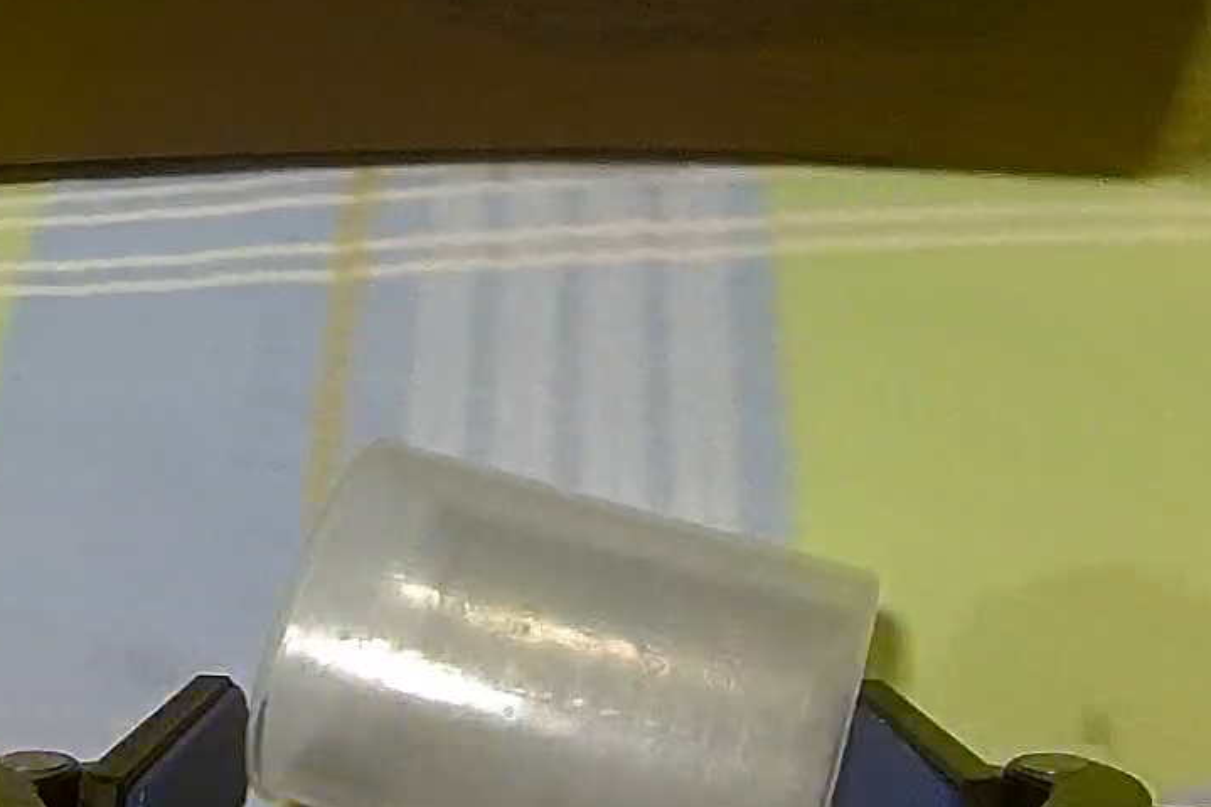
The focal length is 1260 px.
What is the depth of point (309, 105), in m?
0.223
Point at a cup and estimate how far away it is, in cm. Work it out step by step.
Position in the image: (501, 668)
Edge pixels: (285, 611), (837, 758)
Size in the image = √((837 − 285)² + (758 − 611)²) = 571 px
Physical size ≈ 6.1 cm
Depth = focal length × physical size ÷ size in the image = 1260 × 6.1 ÷ 571 = 13.5 cm
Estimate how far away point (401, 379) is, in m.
0.213
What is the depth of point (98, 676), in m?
0.192
